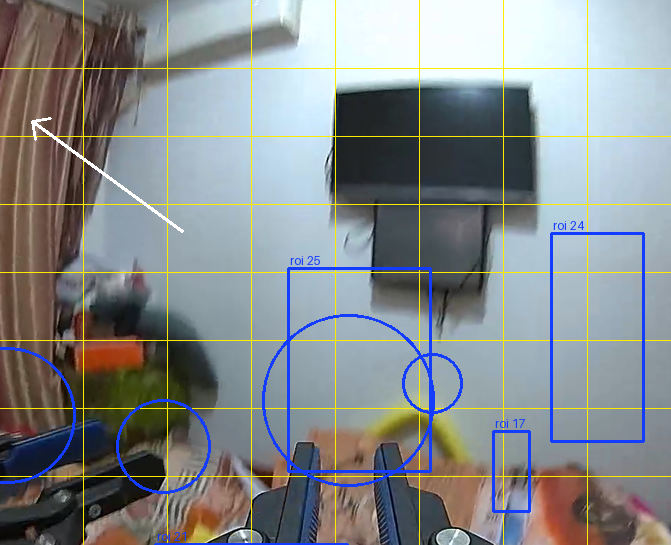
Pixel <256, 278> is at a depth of 5.8 ft.
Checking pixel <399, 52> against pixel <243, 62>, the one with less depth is pixel <399, 52>.
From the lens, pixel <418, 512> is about 0.3 ft away.
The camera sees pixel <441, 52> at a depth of 5.0 ft.
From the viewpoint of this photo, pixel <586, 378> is 4.3 ft away.
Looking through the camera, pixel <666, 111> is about 3.9 ft away.
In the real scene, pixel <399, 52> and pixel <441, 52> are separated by 0.5 ft, point to point.
